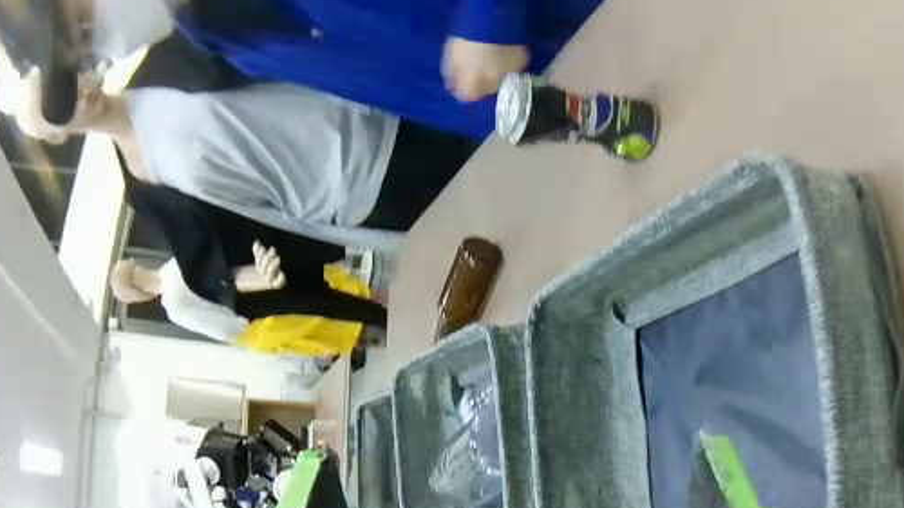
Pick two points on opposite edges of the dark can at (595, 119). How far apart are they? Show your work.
True size ≈ 14.1 cm
Opposite edges: (496, 105), (659, 129)
Size in pixels = √((659 − 496)² + (129 − 105)²) = 165 px
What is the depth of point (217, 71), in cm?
111.2
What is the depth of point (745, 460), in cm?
39.9
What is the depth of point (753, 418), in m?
0.40
